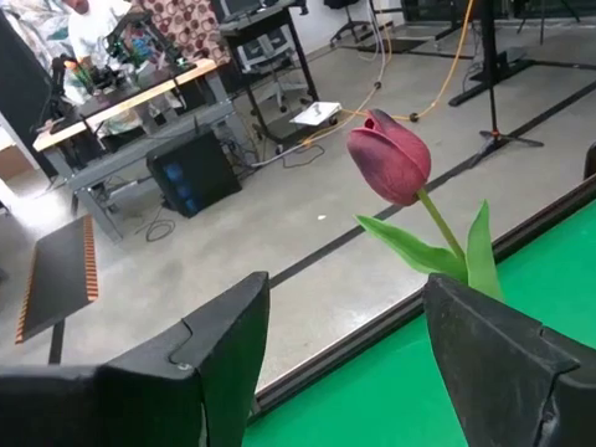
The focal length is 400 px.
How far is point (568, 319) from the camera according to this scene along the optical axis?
1.346 feet

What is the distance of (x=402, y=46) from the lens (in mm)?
3800

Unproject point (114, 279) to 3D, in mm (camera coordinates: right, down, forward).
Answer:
(-1093, 337, 2409)

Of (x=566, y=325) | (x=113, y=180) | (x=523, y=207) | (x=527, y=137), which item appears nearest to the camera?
(x=566, y=325)

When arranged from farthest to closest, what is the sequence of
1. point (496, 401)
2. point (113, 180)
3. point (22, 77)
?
point (22, 77)
point (113, 180)
point (496, 401)

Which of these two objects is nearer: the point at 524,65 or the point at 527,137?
the point at 527,137

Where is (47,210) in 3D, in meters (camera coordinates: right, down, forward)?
(-2.355, -0.123, 3.802)

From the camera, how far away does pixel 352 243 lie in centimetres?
188.1

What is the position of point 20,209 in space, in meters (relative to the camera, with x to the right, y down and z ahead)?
(-2.829, -0.146, 4.118)

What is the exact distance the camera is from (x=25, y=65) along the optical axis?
3.891 metres

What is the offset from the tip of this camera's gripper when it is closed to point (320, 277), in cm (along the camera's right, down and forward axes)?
(9.0, 21.9, 167.2)

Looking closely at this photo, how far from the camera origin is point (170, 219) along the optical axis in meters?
2.777

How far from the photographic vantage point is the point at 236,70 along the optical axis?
11.158 feet

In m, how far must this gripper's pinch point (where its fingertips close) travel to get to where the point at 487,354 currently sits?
0.043

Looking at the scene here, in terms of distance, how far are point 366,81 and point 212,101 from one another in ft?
4.769

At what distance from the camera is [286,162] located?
2817 millimetres

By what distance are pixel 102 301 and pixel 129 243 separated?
0.534 meters

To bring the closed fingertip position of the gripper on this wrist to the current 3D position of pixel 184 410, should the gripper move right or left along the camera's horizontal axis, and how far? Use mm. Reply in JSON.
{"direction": "left", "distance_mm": 28}

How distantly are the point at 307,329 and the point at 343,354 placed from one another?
114.8 cm

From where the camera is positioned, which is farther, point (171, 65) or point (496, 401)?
point (171, 65)

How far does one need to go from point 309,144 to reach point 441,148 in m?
0.968

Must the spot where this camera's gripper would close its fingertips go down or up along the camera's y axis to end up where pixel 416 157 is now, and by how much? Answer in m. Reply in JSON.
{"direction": "up", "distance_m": 0.052}

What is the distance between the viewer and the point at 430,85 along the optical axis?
9.824ft

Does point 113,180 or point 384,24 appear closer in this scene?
point 113,180

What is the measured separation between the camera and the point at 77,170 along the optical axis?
2583mm

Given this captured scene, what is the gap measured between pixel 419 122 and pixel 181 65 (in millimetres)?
1591

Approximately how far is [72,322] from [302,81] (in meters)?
2.670
